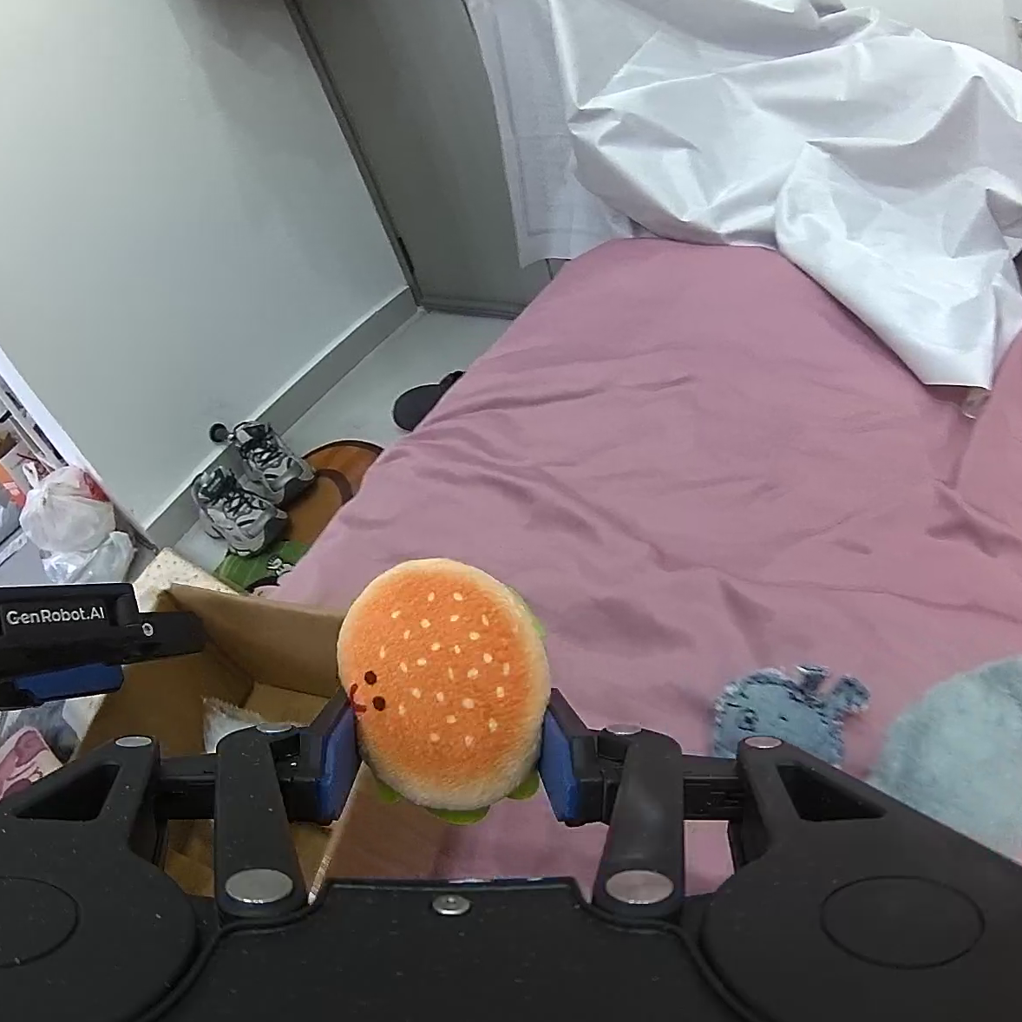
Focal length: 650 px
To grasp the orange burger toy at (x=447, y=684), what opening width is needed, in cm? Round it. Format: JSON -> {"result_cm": 4}
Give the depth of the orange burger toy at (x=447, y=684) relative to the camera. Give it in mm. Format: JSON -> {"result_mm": 119}
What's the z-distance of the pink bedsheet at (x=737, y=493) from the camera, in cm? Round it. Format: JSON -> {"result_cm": 34}
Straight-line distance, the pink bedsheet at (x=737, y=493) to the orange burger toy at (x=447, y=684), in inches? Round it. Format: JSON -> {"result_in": 11}
